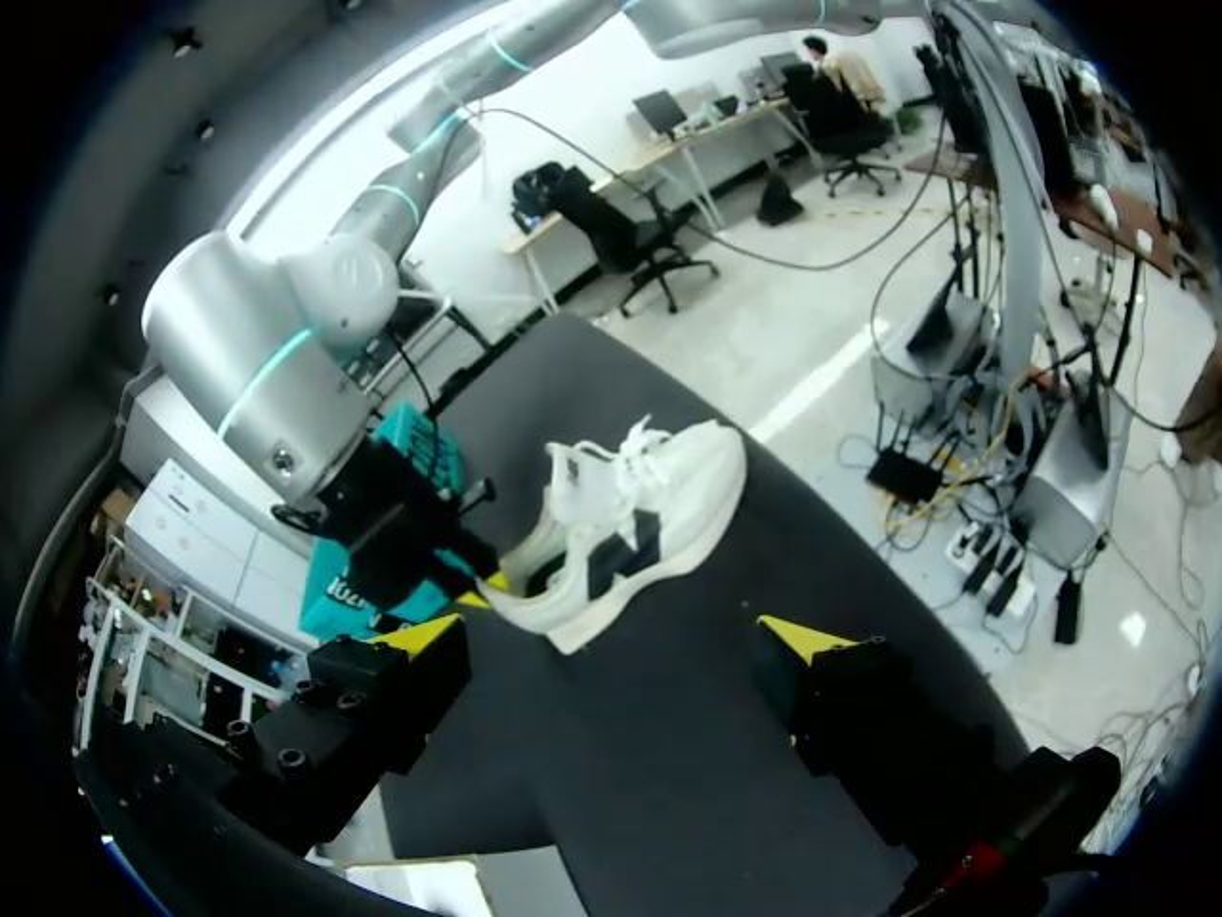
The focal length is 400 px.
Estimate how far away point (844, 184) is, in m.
2.144
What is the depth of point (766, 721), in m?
0.253
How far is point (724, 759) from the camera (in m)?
0.249
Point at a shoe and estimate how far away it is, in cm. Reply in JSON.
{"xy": [634, 516], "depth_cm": 35.7}
